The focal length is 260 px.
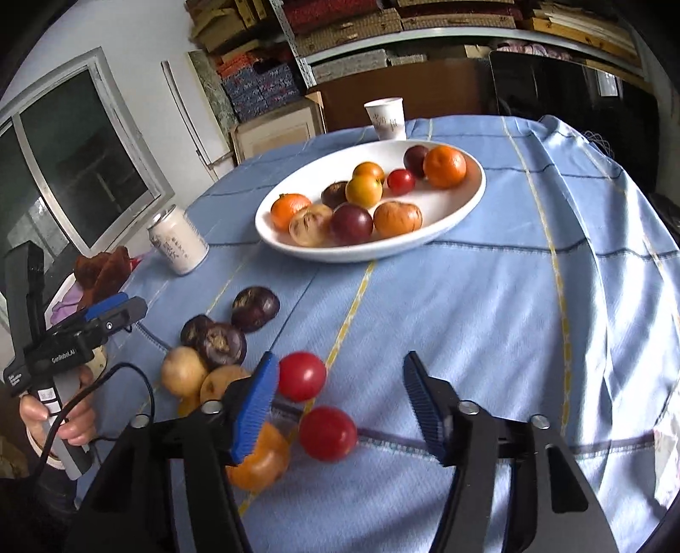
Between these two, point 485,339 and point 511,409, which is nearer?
point 511,409

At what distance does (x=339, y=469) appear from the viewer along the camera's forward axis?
12.1 cm

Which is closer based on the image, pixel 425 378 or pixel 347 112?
pixel 425 378

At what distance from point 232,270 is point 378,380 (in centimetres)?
21.8

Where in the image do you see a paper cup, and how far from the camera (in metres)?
(386, 118), 0.392 metres

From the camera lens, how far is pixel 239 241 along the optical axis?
336 millimetres

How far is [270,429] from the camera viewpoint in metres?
0.127

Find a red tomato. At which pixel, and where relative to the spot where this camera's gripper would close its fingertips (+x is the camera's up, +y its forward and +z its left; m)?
[327,434], offset (-0.036, -0.012, 0.008)

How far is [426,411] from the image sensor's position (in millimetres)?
79

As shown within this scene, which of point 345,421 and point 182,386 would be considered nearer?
point 345,421

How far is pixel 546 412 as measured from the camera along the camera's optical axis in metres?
0.101

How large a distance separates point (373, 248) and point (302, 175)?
225mm

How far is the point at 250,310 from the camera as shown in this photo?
203mm

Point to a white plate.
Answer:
[463,200]

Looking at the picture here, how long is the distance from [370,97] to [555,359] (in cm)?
133.9

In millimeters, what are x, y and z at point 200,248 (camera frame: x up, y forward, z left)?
(58, 327, 199)

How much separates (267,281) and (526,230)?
10.11 inches

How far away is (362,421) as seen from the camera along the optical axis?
0.139 metres

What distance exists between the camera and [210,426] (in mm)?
62

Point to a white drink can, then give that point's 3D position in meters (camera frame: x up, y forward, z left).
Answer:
(177, 240), at (0.065, 0.293, 0.217)

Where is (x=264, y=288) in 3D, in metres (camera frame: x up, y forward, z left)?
(0.002, 0.215, 0.065)
